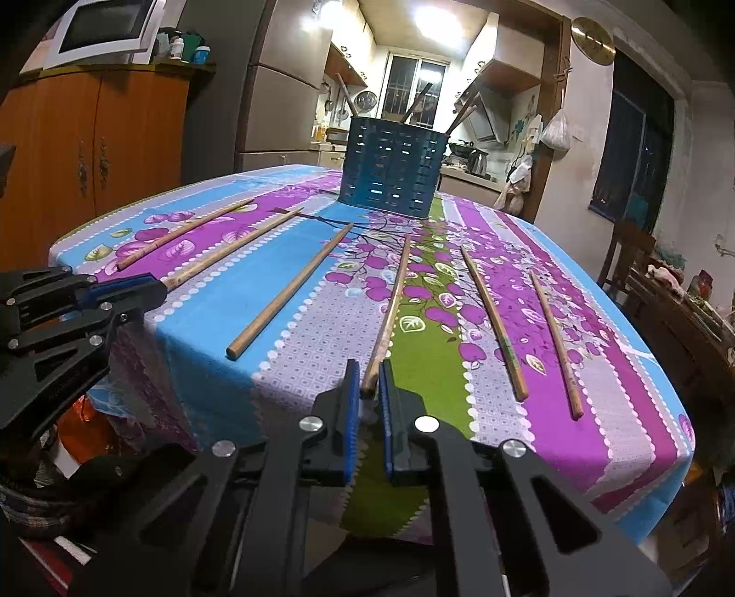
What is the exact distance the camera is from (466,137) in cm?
291.8

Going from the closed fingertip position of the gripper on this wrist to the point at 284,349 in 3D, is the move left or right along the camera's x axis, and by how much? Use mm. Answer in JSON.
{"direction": "left", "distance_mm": 45}

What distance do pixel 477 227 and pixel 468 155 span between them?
1941 millimetres

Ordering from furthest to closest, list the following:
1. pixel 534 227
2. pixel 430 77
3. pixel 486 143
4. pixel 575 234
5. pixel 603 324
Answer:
pixel 430 77 → pixel 486 143 → pixel 575 234 → pixel 534 227 → pixel 603 324

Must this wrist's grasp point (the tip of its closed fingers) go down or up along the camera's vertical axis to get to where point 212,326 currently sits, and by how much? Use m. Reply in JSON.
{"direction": "up", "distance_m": 0.024}

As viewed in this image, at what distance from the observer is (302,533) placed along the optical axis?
0.150ft

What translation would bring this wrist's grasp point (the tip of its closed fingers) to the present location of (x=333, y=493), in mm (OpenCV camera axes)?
(-22, 74, 7)

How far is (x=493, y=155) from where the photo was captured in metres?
2.209

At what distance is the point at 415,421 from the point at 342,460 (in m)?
0.025

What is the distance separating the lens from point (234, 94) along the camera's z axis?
72.7cm

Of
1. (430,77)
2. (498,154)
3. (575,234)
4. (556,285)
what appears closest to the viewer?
(556,285)

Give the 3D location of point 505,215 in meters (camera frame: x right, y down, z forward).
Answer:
(0.390, -0.254, 0.715)

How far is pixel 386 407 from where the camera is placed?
9.1cm

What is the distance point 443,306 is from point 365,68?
3518mm

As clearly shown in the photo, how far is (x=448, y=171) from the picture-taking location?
1.599 meters

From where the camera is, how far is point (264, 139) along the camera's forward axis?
910 mm

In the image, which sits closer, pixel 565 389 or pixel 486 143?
pixel 565 389

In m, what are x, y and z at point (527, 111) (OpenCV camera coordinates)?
(1.153, -1.411, 1.462)

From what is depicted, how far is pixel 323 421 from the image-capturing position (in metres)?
0.080

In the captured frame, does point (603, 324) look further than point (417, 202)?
No

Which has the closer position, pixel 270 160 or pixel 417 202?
pixel 417 202

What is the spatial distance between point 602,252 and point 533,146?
33.61 inches

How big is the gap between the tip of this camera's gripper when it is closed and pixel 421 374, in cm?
2.9

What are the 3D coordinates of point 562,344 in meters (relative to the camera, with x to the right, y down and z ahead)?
(0.149, 0.032, 0.180)

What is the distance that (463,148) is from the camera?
1.993m

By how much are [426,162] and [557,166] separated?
1405 mm

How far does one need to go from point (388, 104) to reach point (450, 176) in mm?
2249
